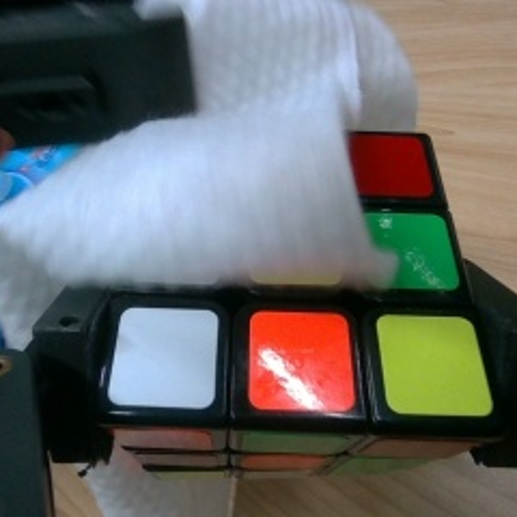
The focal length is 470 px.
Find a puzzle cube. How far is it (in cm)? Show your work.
Location: (289, 356)
Opposite edges: (98, 379), (465, 278)
Size in the image = √((465 − 98)² + (379 − 278)²) = 381 px
True size ≈ 6.3 cm
Depth = focal length × true size ÷ size in the image = 470 × 6.3 ÷ 381 = 7.8 cm
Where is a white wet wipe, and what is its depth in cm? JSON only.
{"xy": [203, 203], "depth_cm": 8.8}
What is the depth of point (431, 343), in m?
0.073
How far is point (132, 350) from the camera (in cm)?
7.4
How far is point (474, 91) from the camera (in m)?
0.288
